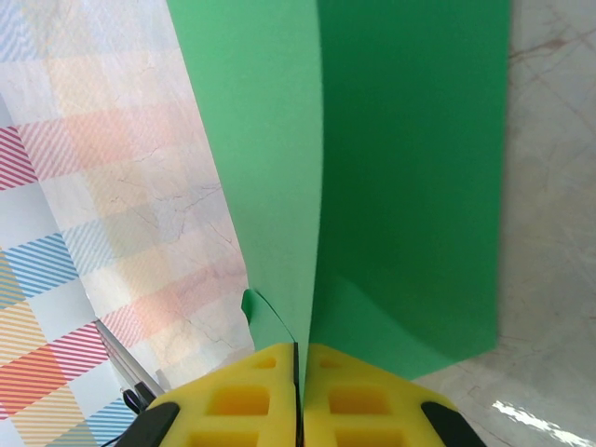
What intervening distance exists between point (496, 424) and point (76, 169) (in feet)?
1.17

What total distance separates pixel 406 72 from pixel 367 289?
54mm

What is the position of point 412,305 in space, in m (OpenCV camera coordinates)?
(0.030, 0.021, 0.093)

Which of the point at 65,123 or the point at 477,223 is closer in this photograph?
the point at 477,223

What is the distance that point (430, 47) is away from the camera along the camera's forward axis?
66mm

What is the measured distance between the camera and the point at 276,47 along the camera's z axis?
0.09 meters

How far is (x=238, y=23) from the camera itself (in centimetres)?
10.2

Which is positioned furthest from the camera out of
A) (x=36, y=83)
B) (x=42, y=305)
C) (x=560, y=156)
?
(x=42, y=305)

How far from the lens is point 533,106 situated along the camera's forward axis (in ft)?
0.20

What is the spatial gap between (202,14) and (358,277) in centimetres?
9.5

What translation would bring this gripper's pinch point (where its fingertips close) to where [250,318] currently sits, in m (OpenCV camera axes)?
(-0.022, 0.008, 0.076)

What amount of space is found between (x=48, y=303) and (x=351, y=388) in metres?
0.69

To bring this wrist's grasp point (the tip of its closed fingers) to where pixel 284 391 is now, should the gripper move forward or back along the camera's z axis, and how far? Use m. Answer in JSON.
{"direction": "back", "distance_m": 0.026}

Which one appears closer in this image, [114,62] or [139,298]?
[114,62]

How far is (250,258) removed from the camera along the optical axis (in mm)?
152

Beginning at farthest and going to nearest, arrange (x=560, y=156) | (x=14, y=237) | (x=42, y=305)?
(x=42, y=305)
(x=14, y=237)
(x=560, y=156)

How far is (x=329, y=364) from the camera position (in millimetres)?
79

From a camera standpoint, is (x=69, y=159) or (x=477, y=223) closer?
(x=477, y=223)

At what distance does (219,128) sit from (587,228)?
0.364 feet

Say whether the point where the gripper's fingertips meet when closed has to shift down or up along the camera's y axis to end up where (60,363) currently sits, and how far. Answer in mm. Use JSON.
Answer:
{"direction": "down", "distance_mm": 206}

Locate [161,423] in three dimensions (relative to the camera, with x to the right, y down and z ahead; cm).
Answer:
(-2.1, 3.1, 5.7)

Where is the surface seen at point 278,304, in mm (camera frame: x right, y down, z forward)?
(-6, 31, 144)

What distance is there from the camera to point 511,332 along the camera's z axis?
0.08 m

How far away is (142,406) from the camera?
464mm

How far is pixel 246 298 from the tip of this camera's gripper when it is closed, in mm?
76

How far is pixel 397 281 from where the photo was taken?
9.2 cm

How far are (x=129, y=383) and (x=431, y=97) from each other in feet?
2.10
